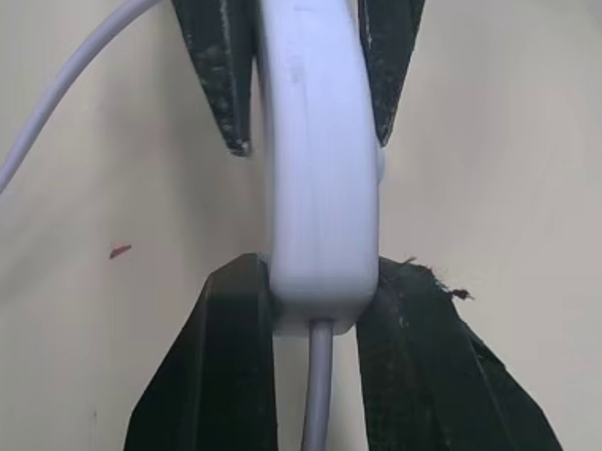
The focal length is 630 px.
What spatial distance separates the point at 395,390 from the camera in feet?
0.24

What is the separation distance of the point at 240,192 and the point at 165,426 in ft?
0.41

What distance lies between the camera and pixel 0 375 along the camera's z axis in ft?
0.53

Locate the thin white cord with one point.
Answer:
(22, 151)

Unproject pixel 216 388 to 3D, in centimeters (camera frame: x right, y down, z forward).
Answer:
(-0.9, 1.8, 6.8)

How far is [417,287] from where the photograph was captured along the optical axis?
0.261 ft

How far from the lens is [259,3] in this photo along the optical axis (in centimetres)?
9.1

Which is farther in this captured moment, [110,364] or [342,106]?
[110,364]

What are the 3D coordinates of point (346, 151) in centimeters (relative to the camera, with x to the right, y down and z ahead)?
(0.6, -1.0, 8.0)

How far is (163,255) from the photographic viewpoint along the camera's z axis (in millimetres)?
177

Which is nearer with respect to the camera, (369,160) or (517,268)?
(369,160)

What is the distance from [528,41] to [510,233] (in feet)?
0.25

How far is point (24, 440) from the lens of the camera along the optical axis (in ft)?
0.50

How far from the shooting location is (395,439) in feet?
0.24

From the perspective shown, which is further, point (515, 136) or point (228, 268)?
point (515, 136)

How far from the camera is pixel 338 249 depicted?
76 millimetres

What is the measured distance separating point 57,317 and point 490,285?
4.59 inches

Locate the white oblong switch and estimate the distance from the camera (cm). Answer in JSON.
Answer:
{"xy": [314, 151], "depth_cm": 8.0}

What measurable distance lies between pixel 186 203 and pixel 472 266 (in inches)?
3.27
